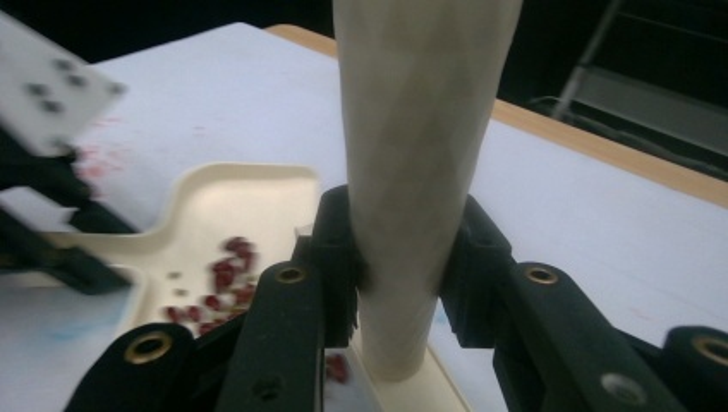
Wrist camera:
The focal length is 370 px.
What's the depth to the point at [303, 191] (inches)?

~12.1 in

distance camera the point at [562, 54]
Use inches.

~58.5 in

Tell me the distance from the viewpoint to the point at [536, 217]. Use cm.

~31.4 cm

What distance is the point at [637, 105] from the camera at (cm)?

~142.7 cm

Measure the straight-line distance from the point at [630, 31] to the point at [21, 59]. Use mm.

~1683 mm

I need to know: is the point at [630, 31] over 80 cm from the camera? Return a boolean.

True

